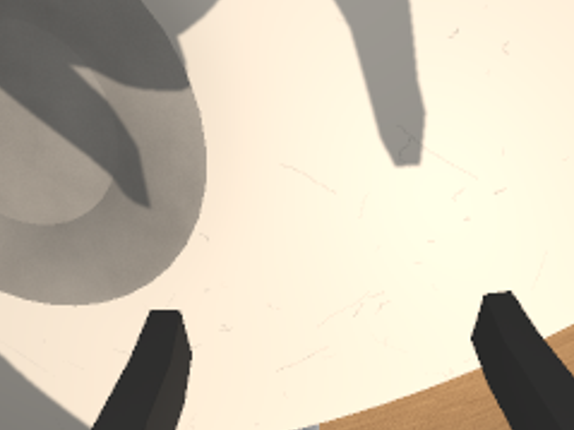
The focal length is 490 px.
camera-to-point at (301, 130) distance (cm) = 15
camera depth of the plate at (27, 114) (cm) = 15
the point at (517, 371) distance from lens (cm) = 11
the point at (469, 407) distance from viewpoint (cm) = 141
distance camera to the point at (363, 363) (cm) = 23
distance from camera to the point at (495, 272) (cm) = 19
